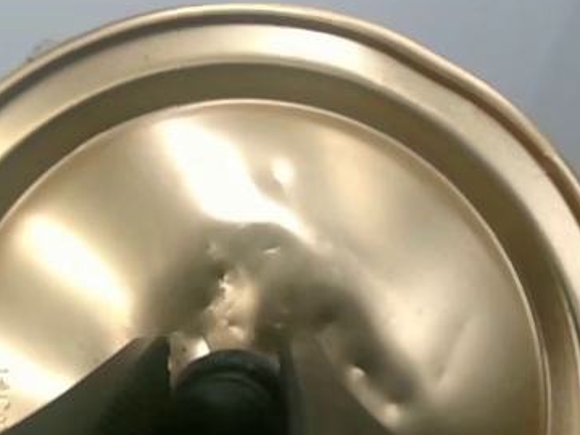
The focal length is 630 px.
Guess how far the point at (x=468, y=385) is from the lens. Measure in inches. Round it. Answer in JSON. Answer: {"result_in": 5}
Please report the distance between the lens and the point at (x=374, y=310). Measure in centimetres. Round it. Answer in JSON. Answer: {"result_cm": 14}
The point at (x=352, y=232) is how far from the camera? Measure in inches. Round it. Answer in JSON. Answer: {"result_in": 6}
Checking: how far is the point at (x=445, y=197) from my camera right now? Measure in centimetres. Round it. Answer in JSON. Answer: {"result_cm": 14}
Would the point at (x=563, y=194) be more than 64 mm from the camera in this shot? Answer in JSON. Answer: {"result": true}
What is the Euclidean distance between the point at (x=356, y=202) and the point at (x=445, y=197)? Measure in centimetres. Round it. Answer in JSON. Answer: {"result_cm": 2}
